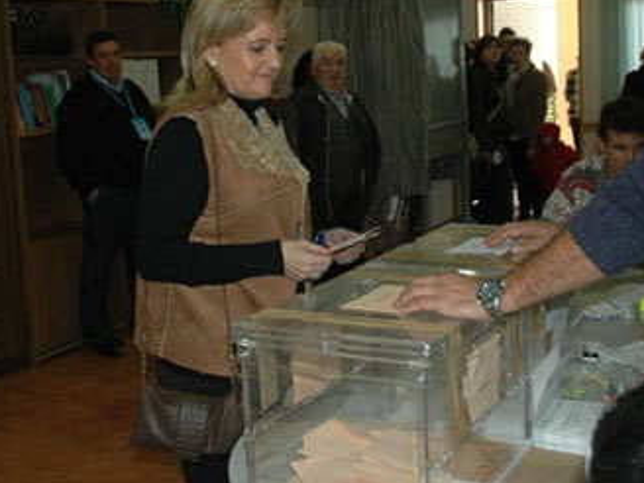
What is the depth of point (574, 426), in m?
1.56
